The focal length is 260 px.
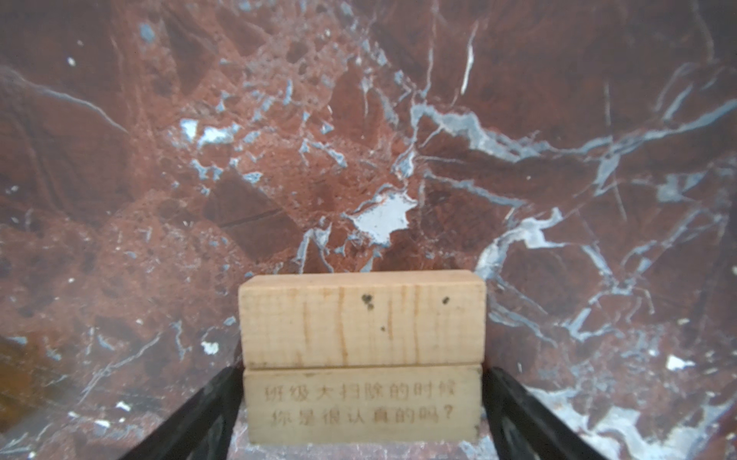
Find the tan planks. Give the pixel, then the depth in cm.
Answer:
(361, 322), 8.0 cm

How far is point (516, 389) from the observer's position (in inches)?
3.10

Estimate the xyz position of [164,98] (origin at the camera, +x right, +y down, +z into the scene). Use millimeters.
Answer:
(-65, -42, 86)

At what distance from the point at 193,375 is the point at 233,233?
0.054 meters

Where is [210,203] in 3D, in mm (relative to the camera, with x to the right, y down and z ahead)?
(-52, -9, 91)

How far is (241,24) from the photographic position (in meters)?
0.083

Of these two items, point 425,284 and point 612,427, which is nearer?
point 425,284

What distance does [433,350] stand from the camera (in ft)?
0.264

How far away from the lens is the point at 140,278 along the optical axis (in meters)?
0.094

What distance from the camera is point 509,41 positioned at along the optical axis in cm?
8.3

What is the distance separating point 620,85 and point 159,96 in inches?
5.97

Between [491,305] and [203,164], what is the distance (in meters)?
0.111

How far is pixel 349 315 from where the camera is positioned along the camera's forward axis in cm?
7.9

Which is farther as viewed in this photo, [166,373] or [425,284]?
[166,373]

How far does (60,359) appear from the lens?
0.098 meters

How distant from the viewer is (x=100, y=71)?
0.281 ft

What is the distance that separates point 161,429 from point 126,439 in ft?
0.204
